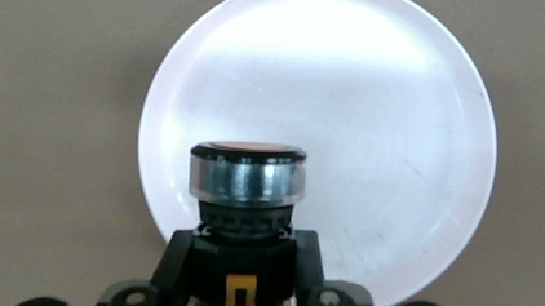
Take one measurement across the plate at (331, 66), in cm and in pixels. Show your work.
True size ≈ 18.2 cm
Edges: (156, 74), (491, 184)
Size in the image = √((491 − 156)² + (184 − 74)²) = 353 px
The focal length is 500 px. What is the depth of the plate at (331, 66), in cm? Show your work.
Depth = focal length × true size ÷ size in the image = 500 × 18.2 ÷ 353 = 25.8 cm
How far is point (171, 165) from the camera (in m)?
0.272
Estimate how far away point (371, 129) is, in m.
0.267
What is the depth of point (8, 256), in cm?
29.6
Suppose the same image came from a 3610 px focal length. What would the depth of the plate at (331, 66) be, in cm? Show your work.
Depth = focal length × true size ÷ size in the image = 3610 × 18.2 ÷ 353 = 186.1 cm
